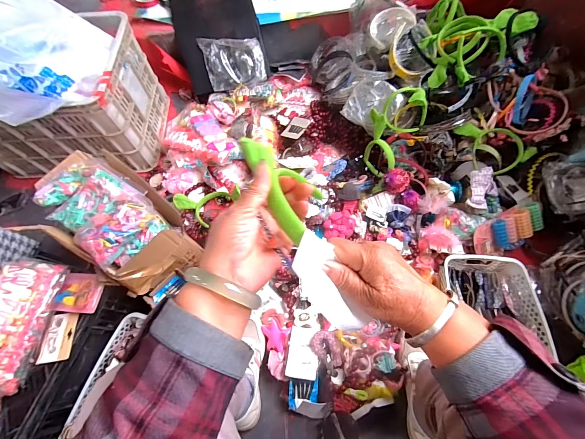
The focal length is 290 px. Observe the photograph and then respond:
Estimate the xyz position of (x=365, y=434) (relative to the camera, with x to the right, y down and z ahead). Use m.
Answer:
(0.164, 0.486, 0.656)

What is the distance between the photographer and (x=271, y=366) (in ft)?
2.21

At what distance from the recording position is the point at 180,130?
91.5 centimetres

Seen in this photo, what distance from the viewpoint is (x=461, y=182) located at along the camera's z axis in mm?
827

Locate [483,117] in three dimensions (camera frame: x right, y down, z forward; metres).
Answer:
(0.543, -0.290, 0.826)

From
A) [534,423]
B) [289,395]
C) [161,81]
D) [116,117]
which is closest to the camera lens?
[534,423]

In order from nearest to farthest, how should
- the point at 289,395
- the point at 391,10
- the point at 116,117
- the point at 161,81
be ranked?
the point at 289,395 < the point at 116,117 < the point at 391,10 < the point at 161,81

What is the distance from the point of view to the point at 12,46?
0.63m

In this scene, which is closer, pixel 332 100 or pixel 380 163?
pixel 380 163

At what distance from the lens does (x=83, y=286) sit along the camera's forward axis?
1.977 feet

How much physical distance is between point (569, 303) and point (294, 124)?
2.738ft

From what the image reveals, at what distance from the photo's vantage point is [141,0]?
40.95 inches

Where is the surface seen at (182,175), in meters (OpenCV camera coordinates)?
(-0.328, -0.130, 0.867)

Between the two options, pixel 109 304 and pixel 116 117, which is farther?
pixel 116 117

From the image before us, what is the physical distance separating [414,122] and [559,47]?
1.913 ft

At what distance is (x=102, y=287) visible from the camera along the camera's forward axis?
60.2 centimetres

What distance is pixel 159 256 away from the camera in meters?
0.61

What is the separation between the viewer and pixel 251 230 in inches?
10.55

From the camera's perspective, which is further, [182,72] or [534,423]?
[182,72]

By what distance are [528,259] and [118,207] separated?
1.02m

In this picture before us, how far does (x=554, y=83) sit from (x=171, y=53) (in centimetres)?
125.1

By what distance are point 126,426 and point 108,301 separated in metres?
0.54

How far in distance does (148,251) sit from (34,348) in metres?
0.27
